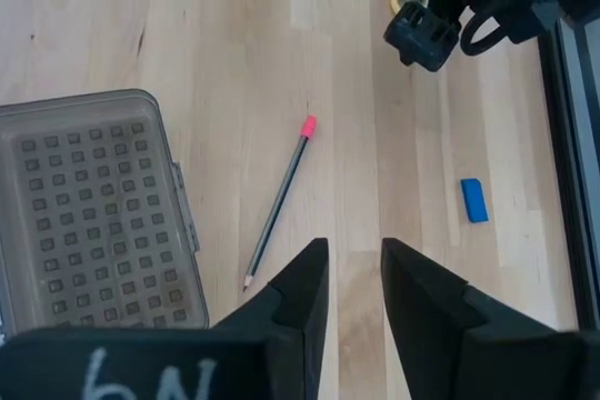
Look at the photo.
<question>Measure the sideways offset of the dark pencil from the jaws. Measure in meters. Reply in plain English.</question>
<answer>Maybe 0.015 m to the left.</answer>
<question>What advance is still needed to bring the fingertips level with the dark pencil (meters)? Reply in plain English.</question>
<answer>0.270 m along the approach axis.</answer>
